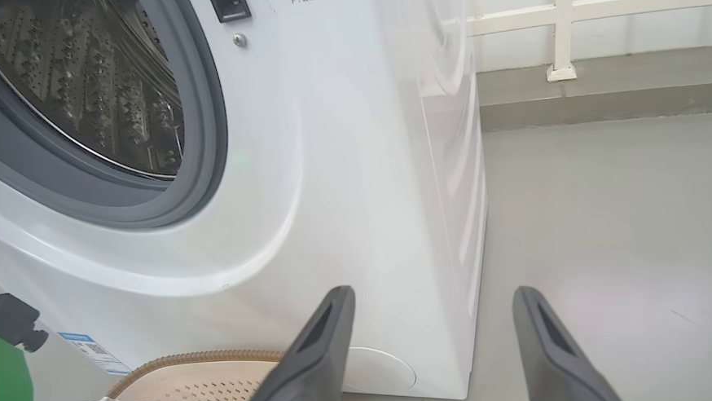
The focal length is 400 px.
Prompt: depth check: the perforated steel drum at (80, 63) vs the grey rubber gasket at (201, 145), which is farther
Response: The perforated steel drum.

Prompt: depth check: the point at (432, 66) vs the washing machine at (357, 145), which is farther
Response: The point at (432, 66).

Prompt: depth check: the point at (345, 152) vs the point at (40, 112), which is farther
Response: The point at (40, 112).

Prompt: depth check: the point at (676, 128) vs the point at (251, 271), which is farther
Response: The point at (676, 128).

